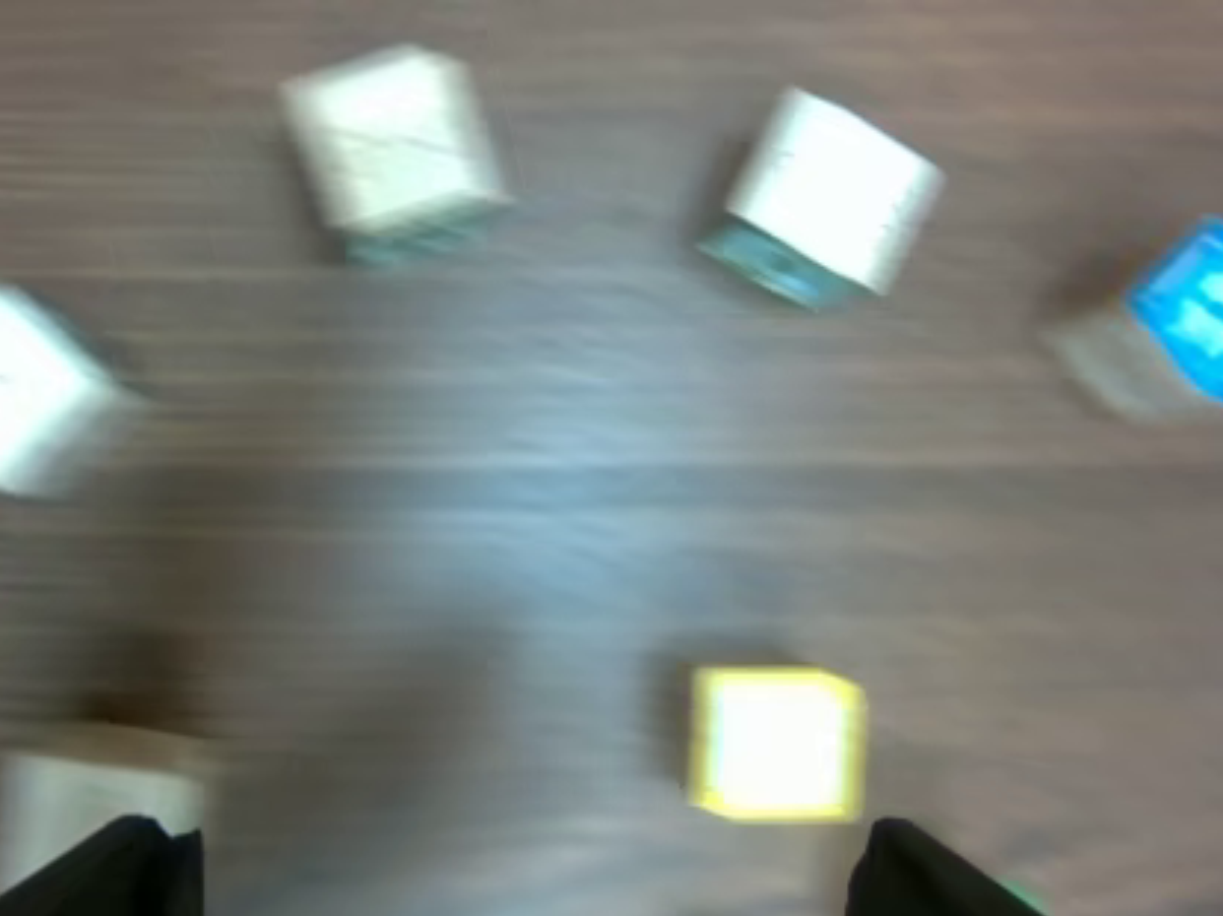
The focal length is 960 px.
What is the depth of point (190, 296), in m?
0.217
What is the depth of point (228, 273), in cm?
21.8
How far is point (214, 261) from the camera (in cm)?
21.7
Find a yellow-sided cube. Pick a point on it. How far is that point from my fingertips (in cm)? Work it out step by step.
Where the fingertips would meet: pixel (481, 874), depth ≈ 9.5 cm
Yellow-sided cube: pixel (778, 719), depth ≈ 20.2 cm
Forward = object depth - fingertip depth = 20.2 - 9.5 = 10.7 cm
Right of the fingertips ≈ 6.1 cm
Down from the fingertips ≈ 0.5 cm
Distance = sqrt(forward^2 + right^2 + down^2) = sqrt(10.7^2 + 6.1^2 + 0.5^2) = 12.3 cm
